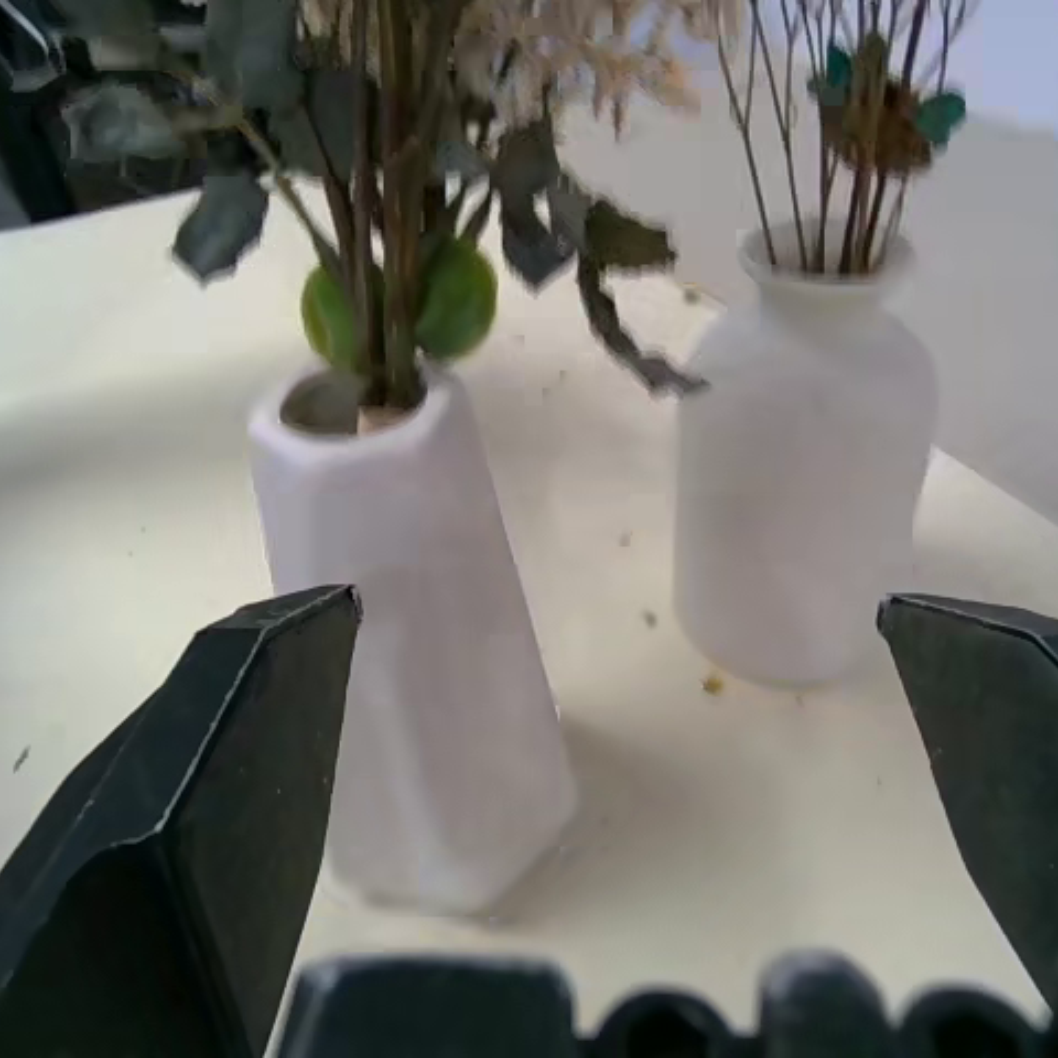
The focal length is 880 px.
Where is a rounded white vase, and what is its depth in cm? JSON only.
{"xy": [807, 435], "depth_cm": 26.6}
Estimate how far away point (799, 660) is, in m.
0.318
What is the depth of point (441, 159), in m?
0.176
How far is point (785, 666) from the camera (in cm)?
31.9
